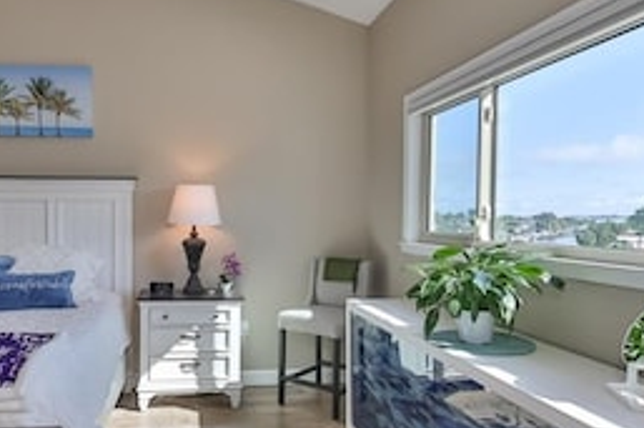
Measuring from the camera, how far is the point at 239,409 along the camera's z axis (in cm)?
373

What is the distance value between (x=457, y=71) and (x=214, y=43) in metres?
1.88

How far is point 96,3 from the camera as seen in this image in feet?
13.1

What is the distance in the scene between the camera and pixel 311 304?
4.23m

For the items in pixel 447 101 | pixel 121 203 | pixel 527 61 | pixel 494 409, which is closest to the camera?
pixel 494 409

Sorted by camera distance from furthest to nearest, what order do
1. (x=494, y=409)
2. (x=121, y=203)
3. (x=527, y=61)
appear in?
(x=121, y=203) → (x=527, y=61) → (x=494, y=409)

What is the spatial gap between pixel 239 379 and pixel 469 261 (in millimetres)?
2101

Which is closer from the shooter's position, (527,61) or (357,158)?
(527,61)

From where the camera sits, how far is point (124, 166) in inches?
159

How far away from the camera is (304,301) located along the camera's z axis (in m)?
4.36

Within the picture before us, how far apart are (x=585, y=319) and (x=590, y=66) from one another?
35.8 inches

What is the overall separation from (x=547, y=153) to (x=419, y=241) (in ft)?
4.03

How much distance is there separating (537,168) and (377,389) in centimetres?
123

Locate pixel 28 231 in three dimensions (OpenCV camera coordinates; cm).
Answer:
(-195, 12, 381)

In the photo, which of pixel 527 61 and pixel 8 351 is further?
pixel 527 61

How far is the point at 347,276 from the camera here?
13.6ft

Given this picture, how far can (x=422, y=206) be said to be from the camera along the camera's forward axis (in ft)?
12.5

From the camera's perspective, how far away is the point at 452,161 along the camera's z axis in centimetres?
349

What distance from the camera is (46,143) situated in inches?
155

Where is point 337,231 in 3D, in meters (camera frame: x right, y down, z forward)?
(0.07, 0.13, 4.40)

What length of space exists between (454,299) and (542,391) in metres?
0.53

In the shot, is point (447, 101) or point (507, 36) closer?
point (507, 36)

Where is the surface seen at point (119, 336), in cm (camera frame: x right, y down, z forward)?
(-119, 71, 336)
